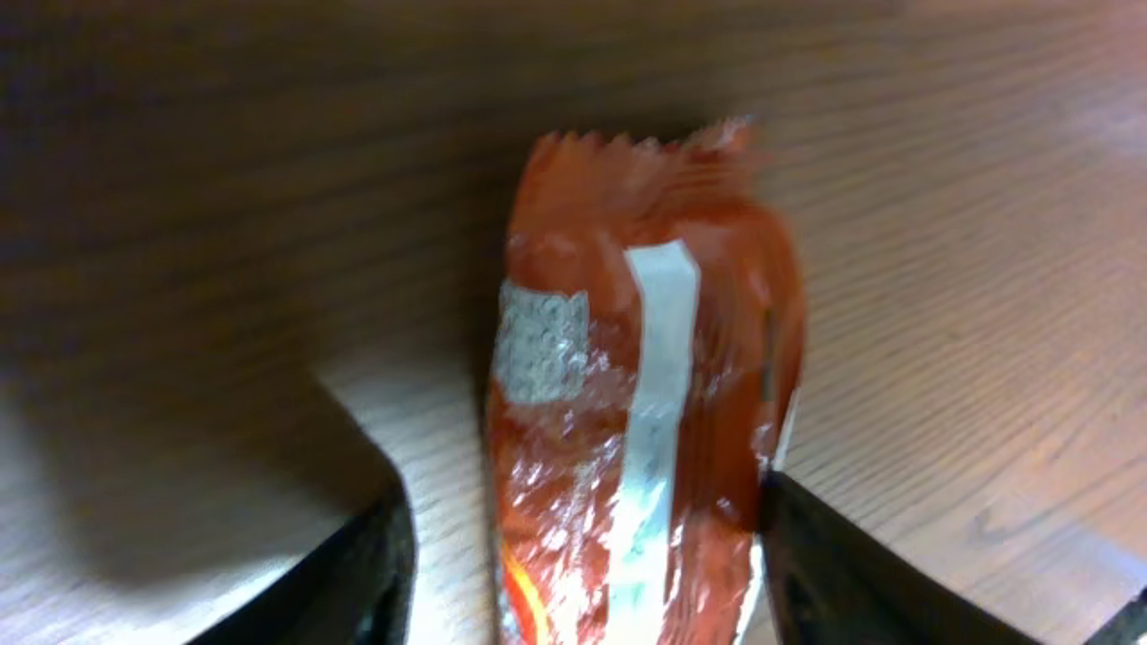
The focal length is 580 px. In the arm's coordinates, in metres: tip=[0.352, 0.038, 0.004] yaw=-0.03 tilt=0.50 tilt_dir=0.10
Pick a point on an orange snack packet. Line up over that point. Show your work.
Orange snack packet: at (651, 348)
Where the gripper would land: (567, 533)
Error right in the image: about 0.011 m
Error up in the image: about 0.033 m
Image right, in the arm's axes = (cos(yaw), sin(yaw)) = (cos(-0.03), sin(-0.03)) = (1.000, -0.030)
Image up, in the arm's axes = (-sin(yaw), cos(yaw)) = (0.030, 1.000)
Move = error right * image right + error up * image up = 0.011 * (1.000, -0.030) + 0.033 * (0.030, 1.000) = (0.012, 0.033) m
New position = tip + move = (0.352, 0.038) + (0.012, 0.033) = (0.364, 0.071) m
Length of the move = sqrt(0.012^2 + 0.033^2) = 0.035 m
Lined up before the move (within 0.02 m)? 0.035 >= 0.02, so no
